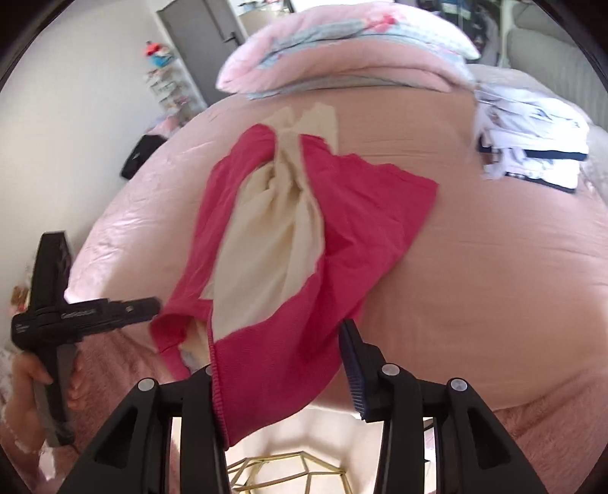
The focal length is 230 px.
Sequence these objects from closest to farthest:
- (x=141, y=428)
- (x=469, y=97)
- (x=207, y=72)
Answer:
(x=141, y=428), (x=469, y=97), (x=207, y=72)

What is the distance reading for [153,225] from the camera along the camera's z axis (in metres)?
0.487

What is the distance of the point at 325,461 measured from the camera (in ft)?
1.497

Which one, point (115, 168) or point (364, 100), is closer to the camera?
point (364, 100)

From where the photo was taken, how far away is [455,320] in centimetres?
20.0

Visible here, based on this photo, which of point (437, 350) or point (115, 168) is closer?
point (437, 350)

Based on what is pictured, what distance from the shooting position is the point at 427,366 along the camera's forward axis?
0.185 metres

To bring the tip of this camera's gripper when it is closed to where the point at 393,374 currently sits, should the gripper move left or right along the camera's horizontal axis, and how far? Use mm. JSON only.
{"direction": "right", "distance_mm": 33}

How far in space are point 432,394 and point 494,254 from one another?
0.796 ft

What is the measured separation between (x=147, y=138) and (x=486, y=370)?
258.5 centimetres

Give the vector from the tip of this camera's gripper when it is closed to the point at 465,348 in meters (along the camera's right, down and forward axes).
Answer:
(0.157, 0.048, 0.052)

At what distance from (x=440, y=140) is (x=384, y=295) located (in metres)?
0.353

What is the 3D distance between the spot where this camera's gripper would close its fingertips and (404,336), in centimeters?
13.1

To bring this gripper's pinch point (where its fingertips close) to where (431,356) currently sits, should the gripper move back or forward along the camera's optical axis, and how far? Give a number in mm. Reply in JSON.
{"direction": "forward", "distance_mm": 61}

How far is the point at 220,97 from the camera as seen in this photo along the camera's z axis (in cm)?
227.9

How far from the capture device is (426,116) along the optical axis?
16.85 inches

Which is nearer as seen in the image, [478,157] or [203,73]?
[478,157]

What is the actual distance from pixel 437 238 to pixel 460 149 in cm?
23.8

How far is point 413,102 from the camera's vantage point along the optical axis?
1.595 ft

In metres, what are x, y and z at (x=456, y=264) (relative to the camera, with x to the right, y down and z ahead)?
(0.174, 0.002, 0.231)

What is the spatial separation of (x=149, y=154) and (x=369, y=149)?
2.087 m

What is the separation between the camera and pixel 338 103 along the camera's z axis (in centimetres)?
58.0

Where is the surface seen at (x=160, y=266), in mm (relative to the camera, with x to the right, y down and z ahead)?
(-271, 7, 382)

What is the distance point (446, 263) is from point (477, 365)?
12.1cm

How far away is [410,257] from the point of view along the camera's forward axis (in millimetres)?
255

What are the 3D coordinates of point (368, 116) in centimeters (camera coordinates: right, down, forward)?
(15.7, -35.7, 48.2)

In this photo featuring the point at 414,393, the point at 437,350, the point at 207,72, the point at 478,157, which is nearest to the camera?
the point at 414,393
